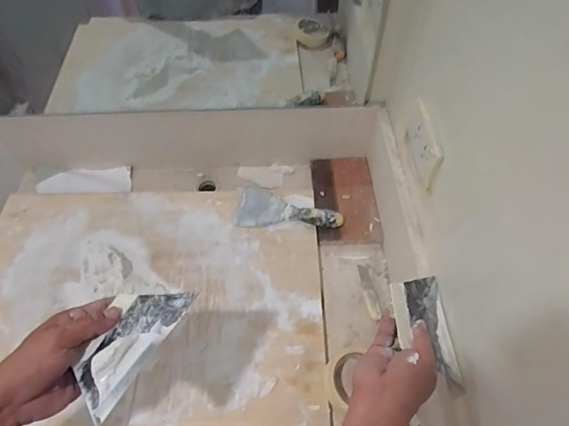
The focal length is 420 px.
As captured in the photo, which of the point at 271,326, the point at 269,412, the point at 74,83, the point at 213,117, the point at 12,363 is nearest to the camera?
the point at 12,363

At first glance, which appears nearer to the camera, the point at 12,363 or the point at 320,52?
the point at 12,363

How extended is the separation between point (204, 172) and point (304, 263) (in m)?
0.306

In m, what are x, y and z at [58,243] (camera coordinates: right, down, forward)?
(-0.408, 0.055, 0.754)

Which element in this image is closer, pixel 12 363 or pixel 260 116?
pixel 12 363

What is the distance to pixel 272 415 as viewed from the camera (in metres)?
0.606

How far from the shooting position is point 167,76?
984 mm

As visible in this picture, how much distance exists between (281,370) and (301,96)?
592mm

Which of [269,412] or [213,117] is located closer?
[269,412]

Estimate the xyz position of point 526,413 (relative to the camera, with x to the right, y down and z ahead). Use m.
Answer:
(0.218, 0.181, 0.378)

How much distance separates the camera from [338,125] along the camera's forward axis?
80.4 cm

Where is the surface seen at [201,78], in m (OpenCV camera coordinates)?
(-0.198, -0.321, 1.003)

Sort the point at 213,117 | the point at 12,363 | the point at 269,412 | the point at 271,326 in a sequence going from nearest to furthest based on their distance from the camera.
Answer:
1. the point at 12,363
2. the point at 269,412
3. the point at 271,326
4. the point at 213,117

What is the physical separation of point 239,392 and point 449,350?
307 millimetres

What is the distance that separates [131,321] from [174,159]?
1.592 feet

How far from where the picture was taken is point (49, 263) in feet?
2.390

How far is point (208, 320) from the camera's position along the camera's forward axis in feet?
2.237

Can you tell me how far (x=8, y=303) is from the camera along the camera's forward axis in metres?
0.684

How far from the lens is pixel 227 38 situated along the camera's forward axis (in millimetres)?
1102

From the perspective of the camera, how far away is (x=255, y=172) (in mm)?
874

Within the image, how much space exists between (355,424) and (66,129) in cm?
70.7

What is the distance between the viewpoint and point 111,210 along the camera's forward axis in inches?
31.94

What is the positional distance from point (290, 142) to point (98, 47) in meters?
0.631
